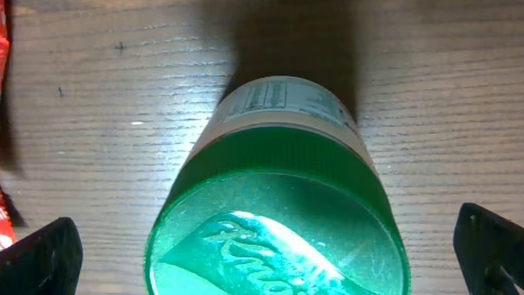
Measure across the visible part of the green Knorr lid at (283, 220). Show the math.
Actual size ~ 5.6 cm
Edge pixels: (158, 220), (393, 220)
Apparent size = 393 - 158 = 235 px
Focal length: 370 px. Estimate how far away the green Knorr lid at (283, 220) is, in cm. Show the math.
Distance = focal length * actual size / apparent size = 370 * 5.6 / 235 = 8.8 cm
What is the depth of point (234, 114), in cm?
12.0
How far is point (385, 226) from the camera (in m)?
0.08
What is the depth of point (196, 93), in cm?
16.5
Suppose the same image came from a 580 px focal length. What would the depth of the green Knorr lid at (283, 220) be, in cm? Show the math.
Distance = focal length * actual size / apparent size = 580 * 5.6 / 235 = 13.8 cm
